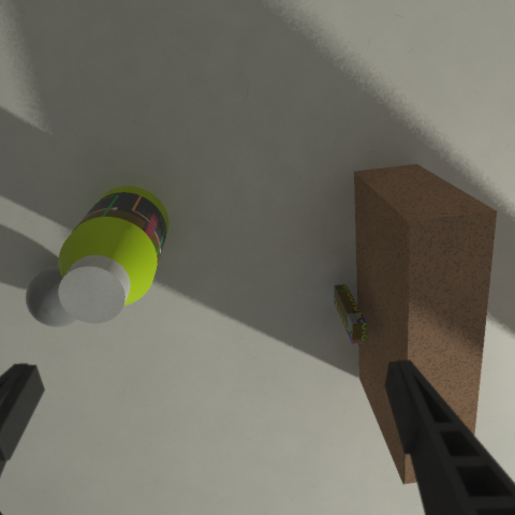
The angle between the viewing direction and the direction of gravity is 24°.
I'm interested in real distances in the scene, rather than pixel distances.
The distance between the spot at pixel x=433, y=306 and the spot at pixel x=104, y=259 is 16 centimeters.
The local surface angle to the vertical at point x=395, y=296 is 0°.
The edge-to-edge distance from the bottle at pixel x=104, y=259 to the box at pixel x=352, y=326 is 13 centimeters.
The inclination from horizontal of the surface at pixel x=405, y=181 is 90°.
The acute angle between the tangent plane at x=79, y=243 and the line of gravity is 29°.
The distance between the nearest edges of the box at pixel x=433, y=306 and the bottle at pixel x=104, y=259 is 13 centimeters.
